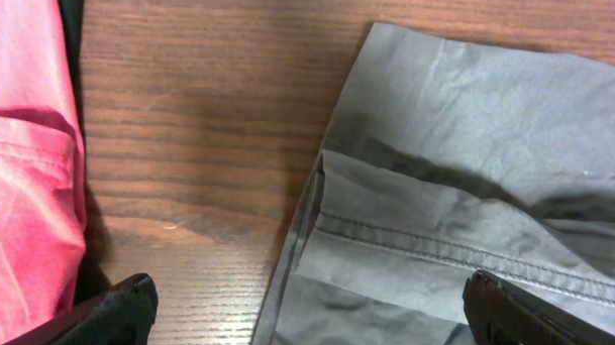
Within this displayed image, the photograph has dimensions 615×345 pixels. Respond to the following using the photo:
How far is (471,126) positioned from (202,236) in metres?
0.17

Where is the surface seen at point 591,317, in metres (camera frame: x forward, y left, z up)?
(0.176, -0.156, -0.080)

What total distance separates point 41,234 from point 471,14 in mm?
275

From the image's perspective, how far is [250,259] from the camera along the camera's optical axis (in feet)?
0.61

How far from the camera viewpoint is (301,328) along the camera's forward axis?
0.18 metres

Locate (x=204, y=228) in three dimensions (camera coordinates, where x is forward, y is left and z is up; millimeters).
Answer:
(187, 59, -32)

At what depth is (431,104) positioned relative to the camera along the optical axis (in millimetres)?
203

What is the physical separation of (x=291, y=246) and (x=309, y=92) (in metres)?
0.09

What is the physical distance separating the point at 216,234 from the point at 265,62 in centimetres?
10.6

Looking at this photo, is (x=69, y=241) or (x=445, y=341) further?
(x=445, y=341)

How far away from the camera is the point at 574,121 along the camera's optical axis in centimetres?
20.7

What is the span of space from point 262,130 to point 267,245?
67mm

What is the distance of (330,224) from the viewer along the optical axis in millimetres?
164

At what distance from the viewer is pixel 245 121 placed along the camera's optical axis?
7.65 inches

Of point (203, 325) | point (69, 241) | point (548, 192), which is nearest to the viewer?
point (69, 241)

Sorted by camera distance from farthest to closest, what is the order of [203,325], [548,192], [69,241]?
[548,192], [203,325], [69,241]

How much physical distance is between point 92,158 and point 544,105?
27.8 cm

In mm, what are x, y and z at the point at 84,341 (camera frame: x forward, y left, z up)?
(67, 46, -34)

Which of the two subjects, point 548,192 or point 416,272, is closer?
point 416,272

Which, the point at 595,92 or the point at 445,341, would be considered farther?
the point at 595,92

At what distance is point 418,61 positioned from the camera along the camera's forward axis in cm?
20.5

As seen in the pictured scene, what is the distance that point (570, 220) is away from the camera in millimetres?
200

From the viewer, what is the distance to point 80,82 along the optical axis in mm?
190
